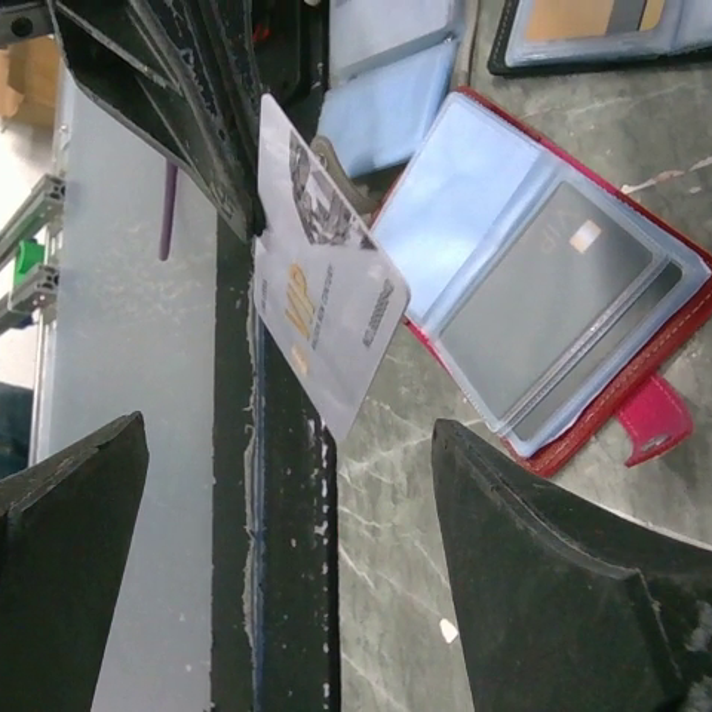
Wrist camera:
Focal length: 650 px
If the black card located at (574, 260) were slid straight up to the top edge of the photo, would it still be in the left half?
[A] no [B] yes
[A]

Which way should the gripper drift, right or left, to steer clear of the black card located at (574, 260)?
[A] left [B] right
[A]

